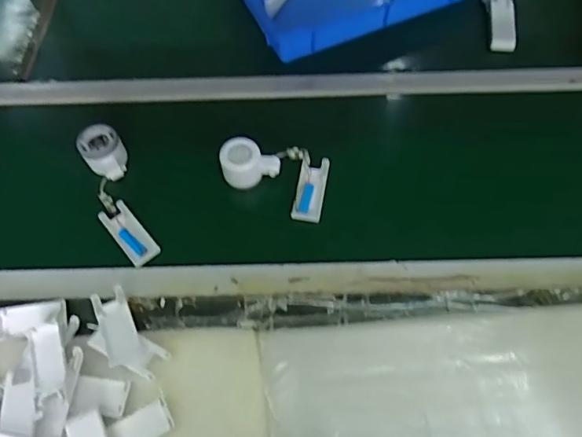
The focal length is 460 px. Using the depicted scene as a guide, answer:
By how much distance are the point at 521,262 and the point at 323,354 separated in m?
0.288

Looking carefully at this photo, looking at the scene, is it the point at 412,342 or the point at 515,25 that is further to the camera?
the point at 515,25

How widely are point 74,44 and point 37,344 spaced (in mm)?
598

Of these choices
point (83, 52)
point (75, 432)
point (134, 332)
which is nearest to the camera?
point (75, 432)

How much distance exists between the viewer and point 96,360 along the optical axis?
0.546 m

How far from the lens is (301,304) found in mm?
598

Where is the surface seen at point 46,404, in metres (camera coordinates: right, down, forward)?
(-0.271, 0.206, 0.514)

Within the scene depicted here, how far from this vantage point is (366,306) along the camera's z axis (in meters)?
0.592

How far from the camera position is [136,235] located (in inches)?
25.24

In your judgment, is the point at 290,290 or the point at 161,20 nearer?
the point at 290,290

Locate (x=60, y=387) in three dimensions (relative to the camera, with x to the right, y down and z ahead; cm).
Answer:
(-26.1, 19.2, 52.3)

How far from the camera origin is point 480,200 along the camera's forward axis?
76.2cm

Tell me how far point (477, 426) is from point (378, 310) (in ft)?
0.551

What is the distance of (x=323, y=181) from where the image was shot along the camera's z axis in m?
0.680

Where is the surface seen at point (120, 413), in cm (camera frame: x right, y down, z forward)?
(-19.3, 22.0, 52.2)

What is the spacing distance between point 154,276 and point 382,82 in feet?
1.609

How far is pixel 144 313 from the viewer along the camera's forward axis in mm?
586

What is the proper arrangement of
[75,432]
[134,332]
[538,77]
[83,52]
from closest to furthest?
[75,432]
[134,332]
[538,77]
[83,52]

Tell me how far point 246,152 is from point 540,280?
0.425 meters

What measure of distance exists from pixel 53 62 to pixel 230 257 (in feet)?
1.849

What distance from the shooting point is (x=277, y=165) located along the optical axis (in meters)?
0.670

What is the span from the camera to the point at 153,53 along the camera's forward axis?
35.09 inches
